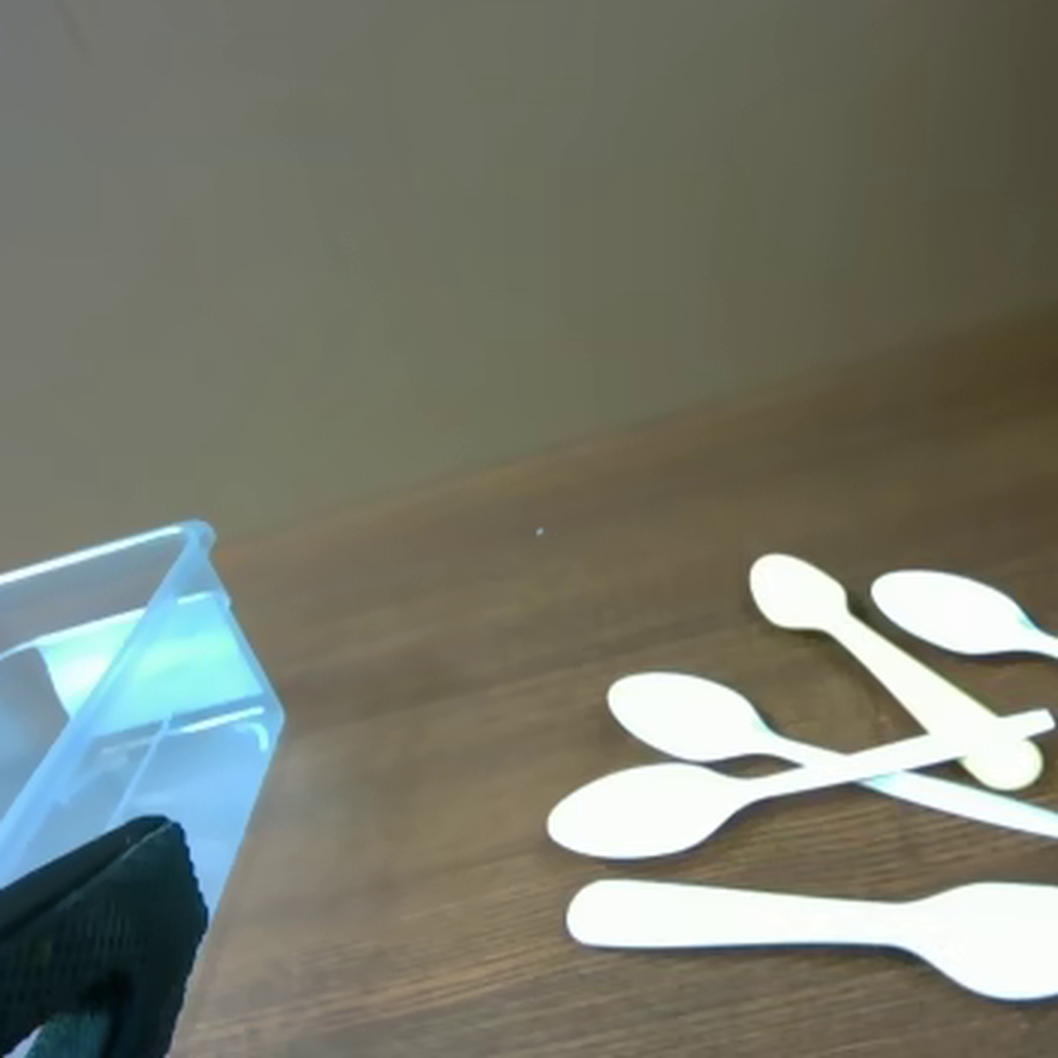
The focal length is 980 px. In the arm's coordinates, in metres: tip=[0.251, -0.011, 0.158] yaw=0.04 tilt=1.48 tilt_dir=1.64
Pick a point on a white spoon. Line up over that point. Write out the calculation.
White spoon: pixel (957, 610)
Where the gripper would land: below the picture
Gap right in the picture ≈ 0.069 m
Gap up in the picture ≈ 0.252 m
Picture right, in the arm's axes = (cos(yaw), sin(yaw)) = (cos(0.04), sin(0.04)) = (0.999, 0.040)
Picture up, in the arm's axes = (-sin(yaw), cos(yaw)) = (-0.040, 0.999)
Move = gap right × picture right + gap up × picture up = 0.069 × (0.999, 0.040) + 0.252 × (-0.040, 0.999) = (0.059, 0.255) m
Goal = tip + move = (0.251, -0.011) + (0.059, 0.255) = (0.310, 0.244) m
Length of the move = √(0.059² + 0.255²) = 0.262 m
Lined up to begin with (within 0.02 m)? 0.262 ≥ 0.02, so no
